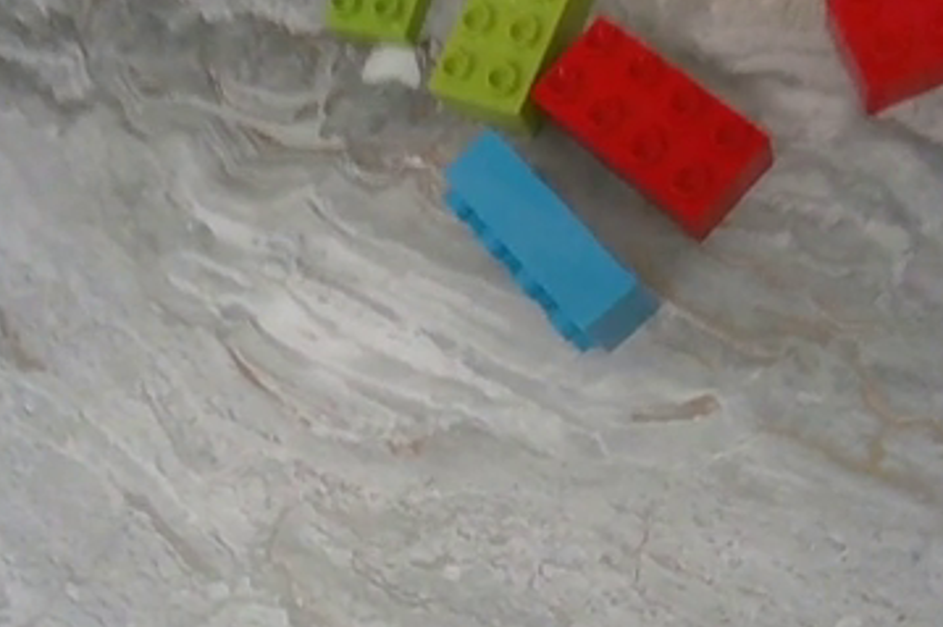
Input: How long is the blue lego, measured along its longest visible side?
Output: Looks like 6.9 cm.
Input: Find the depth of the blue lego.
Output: Estimated at 27.5 cm.
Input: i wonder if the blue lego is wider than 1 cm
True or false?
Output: true
